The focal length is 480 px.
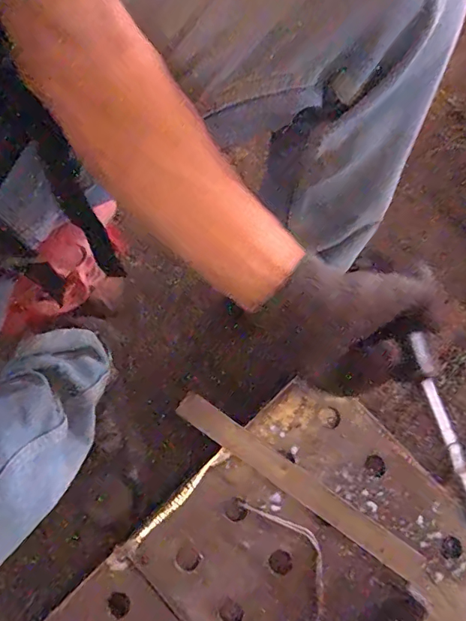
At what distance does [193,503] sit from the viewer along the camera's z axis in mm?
550

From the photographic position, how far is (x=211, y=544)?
53.9 centimetres

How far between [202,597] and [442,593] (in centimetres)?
26.1

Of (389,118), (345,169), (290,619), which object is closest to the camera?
(389,118)

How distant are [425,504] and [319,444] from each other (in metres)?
0.136

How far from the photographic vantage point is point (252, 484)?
1.787 feet

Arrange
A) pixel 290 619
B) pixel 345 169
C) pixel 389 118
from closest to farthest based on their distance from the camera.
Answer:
1. pixel 389 118
2. pixel 345 169
3. pixel 290 619

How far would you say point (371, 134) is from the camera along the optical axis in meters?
0.382

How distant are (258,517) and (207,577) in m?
0.085

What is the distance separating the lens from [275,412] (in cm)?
56.3

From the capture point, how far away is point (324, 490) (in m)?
0.539

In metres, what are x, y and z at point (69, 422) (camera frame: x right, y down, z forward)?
(-0.169, 0.117, 0.505)

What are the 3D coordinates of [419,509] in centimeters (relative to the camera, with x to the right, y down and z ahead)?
(21.3, 22.6, 53.5)

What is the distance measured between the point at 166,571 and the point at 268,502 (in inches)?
5.28

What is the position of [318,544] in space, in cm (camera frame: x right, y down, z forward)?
(9.5, 25.7, 52.2)

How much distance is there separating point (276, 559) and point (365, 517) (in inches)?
4.31

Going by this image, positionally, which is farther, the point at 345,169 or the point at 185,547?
the point at 185,547

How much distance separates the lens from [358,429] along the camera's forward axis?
21.69 inches

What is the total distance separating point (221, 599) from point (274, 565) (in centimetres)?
6.8

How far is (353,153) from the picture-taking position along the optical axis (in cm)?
40.7

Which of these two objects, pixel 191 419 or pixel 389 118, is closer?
pixel 389 118

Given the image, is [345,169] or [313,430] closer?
[345,169]

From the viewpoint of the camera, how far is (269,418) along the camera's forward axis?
1.845 feet
